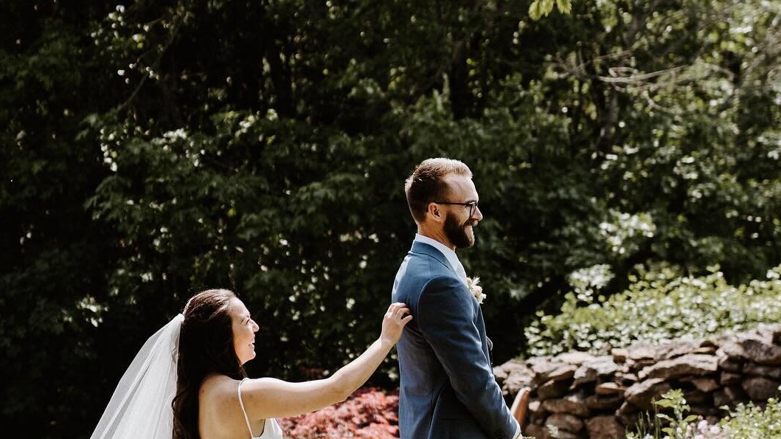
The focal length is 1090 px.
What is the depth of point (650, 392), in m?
9.070
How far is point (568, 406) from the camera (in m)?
9.344
